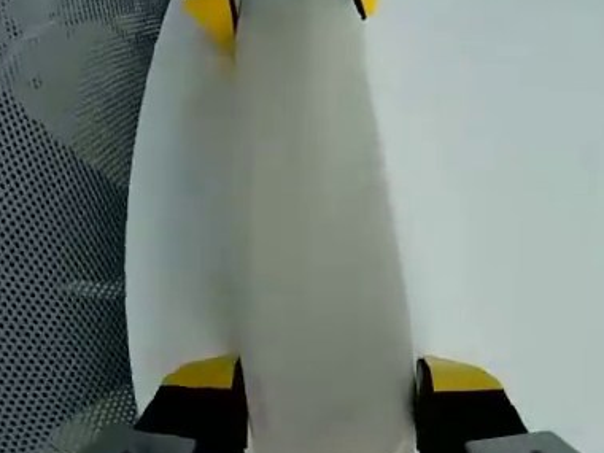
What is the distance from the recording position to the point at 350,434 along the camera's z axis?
9.2 centimetres

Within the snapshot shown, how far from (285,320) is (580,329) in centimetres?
14.8

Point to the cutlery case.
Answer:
[313,205]

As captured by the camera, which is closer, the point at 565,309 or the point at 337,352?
the point at 337,352

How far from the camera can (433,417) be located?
71 millimetres

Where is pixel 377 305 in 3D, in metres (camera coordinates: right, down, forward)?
(0.024, 0.026, 0.105)

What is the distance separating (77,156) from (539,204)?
9.33 inches

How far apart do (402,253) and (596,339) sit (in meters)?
0.123

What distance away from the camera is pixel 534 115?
0.492 feet

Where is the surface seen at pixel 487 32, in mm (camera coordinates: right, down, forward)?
(118, -125, 166)

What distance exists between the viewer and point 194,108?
160 mm

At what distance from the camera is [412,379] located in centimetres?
9.9

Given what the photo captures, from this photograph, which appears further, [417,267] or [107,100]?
[107,100]

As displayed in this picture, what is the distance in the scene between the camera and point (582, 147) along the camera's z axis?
5.67 inches

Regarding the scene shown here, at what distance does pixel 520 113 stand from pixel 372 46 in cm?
9.2

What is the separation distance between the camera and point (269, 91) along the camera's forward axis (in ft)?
0.405

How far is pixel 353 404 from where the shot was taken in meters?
0.096

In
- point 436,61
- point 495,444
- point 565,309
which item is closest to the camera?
point 495,444
